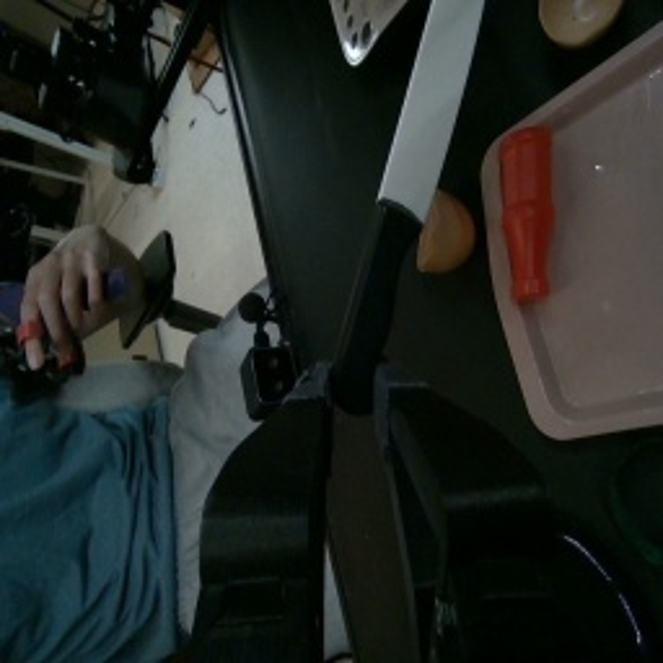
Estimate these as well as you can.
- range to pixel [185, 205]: 1.88 m.
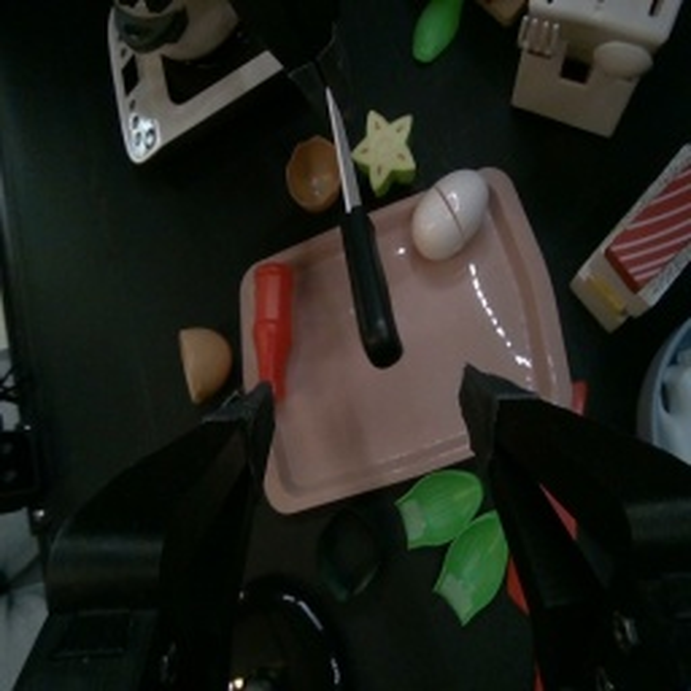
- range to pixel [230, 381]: 0.31 m.
